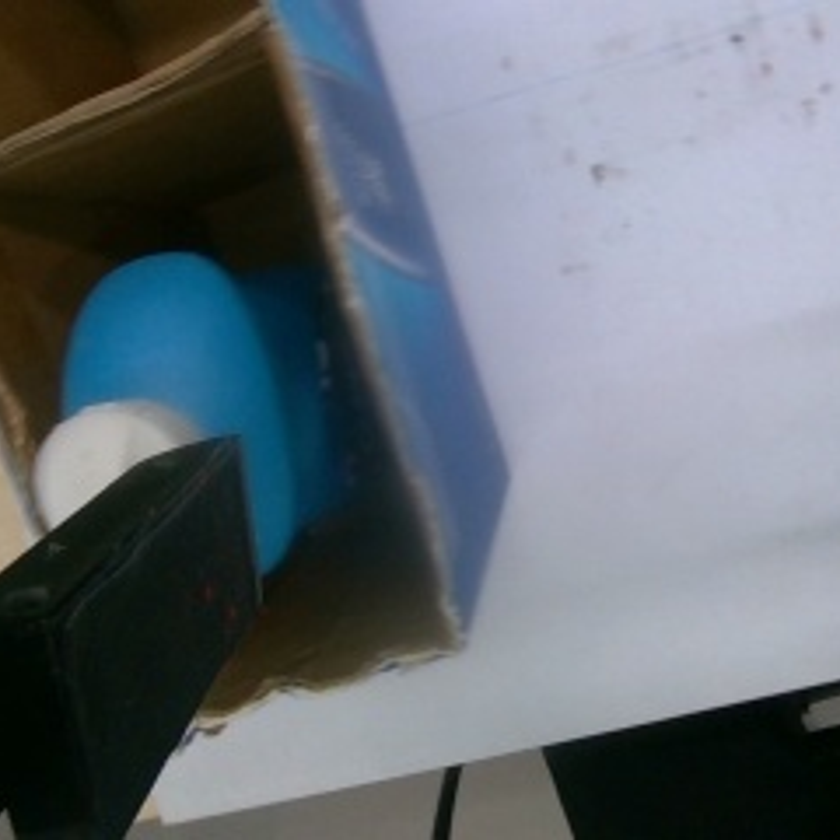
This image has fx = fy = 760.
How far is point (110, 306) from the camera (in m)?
0.177
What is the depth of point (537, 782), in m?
1.077
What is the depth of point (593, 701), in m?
0.398
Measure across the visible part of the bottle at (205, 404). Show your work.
Real span ~ 6.9 cm
Opposite edges: (66, 375), (329, 431)
Span in the image = sqrt((329 - 66)**2 + (431 - 375)**2) = 269 px
